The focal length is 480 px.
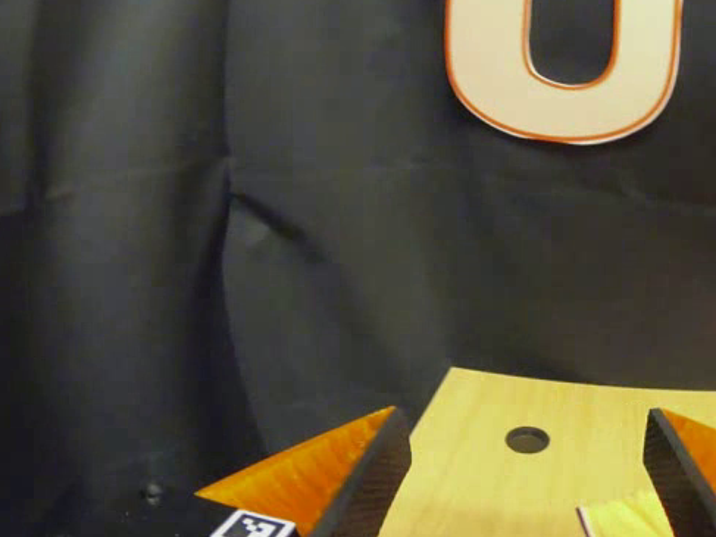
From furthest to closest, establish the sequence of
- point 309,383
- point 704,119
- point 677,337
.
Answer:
point 309,383
point 677,337
point 704,119

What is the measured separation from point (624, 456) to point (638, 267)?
0.956ft

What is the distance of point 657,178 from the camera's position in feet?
1.505

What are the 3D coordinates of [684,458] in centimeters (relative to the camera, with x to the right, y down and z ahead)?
(8.0, 6.3, 9.5)

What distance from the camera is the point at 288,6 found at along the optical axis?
0.555 m

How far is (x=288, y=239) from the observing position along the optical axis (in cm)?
69.2

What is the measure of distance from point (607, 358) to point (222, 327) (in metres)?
0.585

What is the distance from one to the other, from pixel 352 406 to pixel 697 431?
0.731m

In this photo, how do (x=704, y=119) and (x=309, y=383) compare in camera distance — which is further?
(x=309, y=383)

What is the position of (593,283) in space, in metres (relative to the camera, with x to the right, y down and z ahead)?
(0.313, 0.028, 0.575)

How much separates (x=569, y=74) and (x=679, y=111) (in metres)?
0.140

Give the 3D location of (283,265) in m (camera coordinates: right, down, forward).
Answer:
(-0.115, -0.003, 0.710)

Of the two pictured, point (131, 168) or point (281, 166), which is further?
point (281, 166)

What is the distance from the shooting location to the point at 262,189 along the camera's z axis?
666 millimetres

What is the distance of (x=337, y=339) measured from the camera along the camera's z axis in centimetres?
75.1

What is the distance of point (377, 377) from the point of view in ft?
2.546

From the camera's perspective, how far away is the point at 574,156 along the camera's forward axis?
1.668 feet

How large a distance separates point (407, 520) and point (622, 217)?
1.634 feet

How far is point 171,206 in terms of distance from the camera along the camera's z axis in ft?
1.990

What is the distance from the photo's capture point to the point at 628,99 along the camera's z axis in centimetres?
42.8

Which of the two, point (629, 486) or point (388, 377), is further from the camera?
point (388, 377)

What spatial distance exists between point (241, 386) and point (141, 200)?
0.368 m

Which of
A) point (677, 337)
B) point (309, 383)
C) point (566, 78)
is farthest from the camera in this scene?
point (309, 383)
